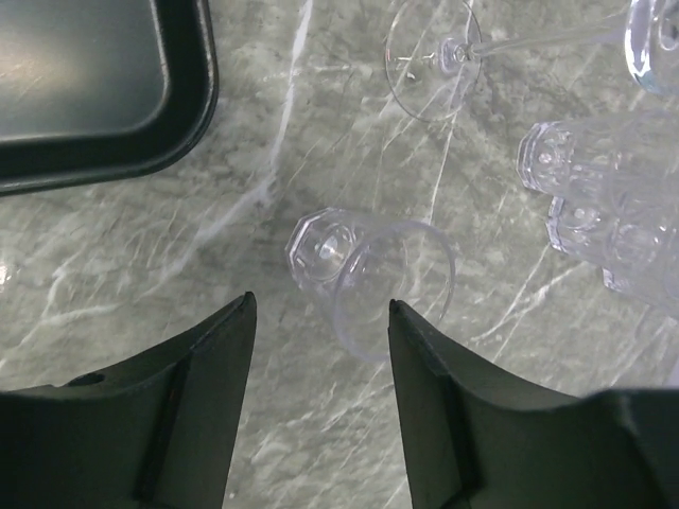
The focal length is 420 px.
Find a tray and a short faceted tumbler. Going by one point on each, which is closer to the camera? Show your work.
Tray: pixel (109, 80), depth ~ 16.3 cm
Short faceted tumbler: pixel (354, 262), depth ~ 24.3 cm
Comparison: 16.3 < 24.3
Answer: tray
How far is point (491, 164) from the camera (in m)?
0.280
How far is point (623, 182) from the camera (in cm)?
36.4
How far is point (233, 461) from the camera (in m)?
0.249
